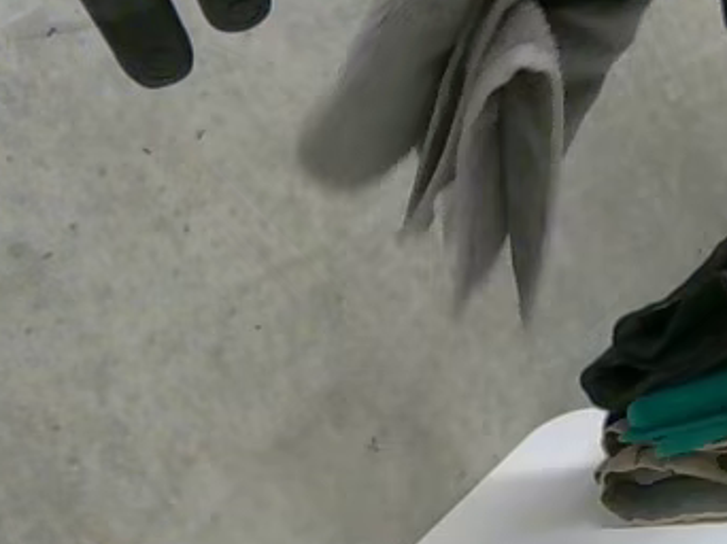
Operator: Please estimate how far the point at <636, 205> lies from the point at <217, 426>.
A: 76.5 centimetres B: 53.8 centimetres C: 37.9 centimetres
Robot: A: 76.5 centimetres
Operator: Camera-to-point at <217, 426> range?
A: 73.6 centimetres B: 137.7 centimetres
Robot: A: 73.6 centimetres
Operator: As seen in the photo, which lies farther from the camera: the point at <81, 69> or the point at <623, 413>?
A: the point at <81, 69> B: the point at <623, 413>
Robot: A: the point at <81, 69>
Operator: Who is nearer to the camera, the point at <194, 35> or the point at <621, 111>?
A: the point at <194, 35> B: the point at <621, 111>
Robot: A: the point at <194, 35>
